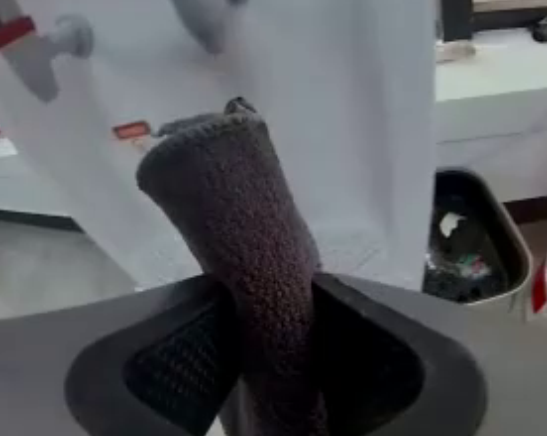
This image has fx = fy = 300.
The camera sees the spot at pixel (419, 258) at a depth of 23.6 centimetres.
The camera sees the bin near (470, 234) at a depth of 49.5 centimetres.
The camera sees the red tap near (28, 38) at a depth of 11.2 centimetres.
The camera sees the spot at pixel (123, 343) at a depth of 6.8 centimetres.
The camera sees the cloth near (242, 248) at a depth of 9.4 centimetres.
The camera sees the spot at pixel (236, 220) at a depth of 9.3 centimetres.
